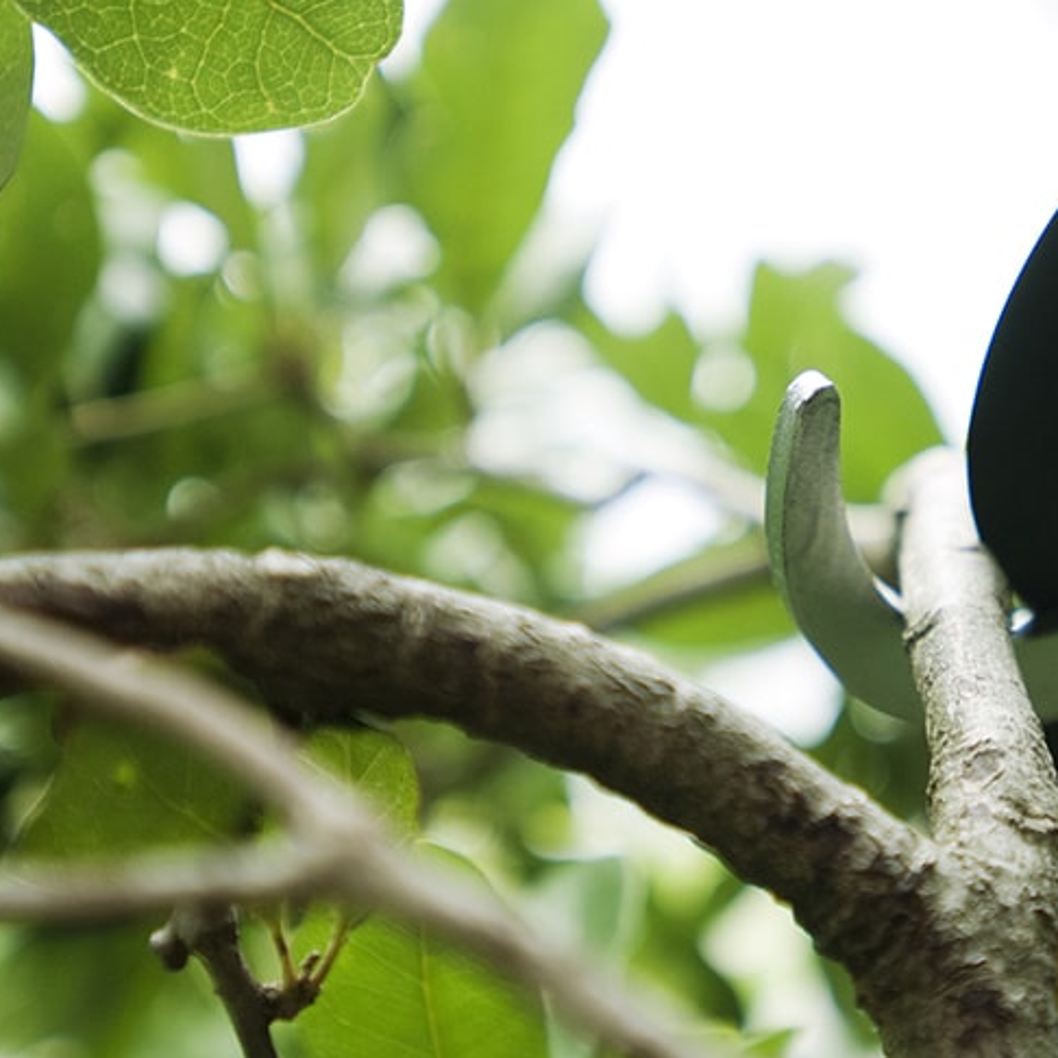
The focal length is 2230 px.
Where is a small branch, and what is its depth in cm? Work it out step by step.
Location: (974, 684)
Edge pixels: (921, 458), (1056, 889)
Size in pixels = √((1056 − 921)² + (889 − 458)²) = 452 px
Physical size ≈ 5.2 cm
Distance = focal length × physical size ÷ size in pixels = 2230 × 5.2 ÷ 452 = 25.7 cm
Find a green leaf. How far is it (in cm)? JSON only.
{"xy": [495, 105], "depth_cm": 47.3}
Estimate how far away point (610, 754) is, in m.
0.252
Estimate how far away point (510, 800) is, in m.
0.545
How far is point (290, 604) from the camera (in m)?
0.250
